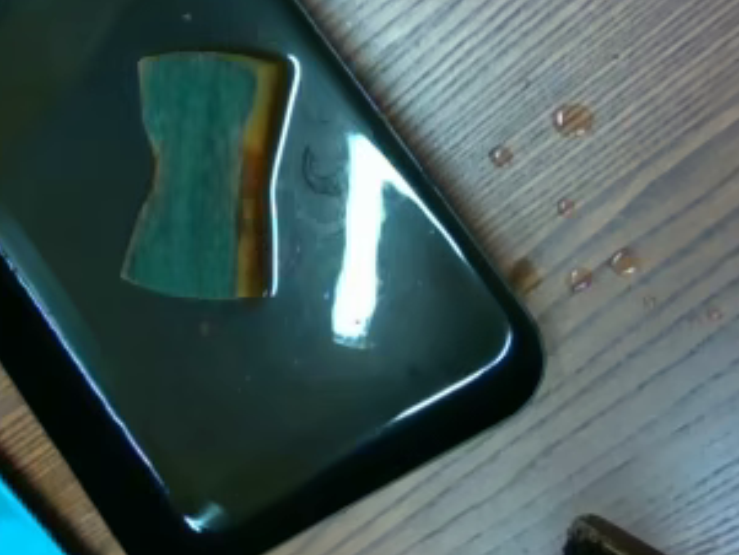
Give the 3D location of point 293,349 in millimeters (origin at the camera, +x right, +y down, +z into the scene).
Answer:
(-32, 30, 328)

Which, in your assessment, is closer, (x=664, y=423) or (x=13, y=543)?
(x=664, y=423)

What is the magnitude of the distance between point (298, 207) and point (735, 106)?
0.510ft

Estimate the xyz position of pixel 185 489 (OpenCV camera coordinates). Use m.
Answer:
(-0.082, 0.095, 0.347)

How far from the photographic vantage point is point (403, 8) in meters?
0.302

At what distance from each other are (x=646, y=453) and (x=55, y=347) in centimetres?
24.4

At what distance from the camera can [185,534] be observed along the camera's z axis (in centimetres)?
34.5

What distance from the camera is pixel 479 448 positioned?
0.325m

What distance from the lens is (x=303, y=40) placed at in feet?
1.007

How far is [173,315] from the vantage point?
334mm

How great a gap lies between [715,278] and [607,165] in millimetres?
54

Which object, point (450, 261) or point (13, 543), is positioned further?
point (13, 543)

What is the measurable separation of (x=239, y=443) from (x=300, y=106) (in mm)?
144

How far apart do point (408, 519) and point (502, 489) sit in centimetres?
4.0

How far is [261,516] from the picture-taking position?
34.1cm

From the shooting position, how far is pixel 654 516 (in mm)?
319

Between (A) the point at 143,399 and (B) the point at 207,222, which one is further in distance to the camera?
(A) the point at 143,399

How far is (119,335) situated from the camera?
13.36 inches

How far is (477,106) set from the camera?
304 millimetres

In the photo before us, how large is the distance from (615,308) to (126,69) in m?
0.212

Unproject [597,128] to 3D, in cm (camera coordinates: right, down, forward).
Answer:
(7.9, -5.3, 29.9)
